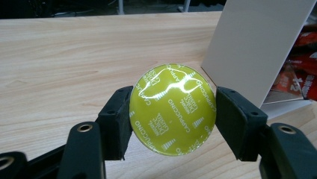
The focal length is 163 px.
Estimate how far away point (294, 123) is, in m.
0.228
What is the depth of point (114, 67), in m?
0.256
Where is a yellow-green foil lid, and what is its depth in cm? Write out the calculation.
Pixel: (172, 109)
Endpoints: (172, 63), (172, 155)
Size in pixels = 155 - 63 = 92 px
Actual size ≈ 4.9 cm
Distance from the camera = focal length · actual size / size in pixels = 163 · 4.9 / 92 = 8.7 cm
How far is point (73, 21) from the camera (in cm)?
32.7
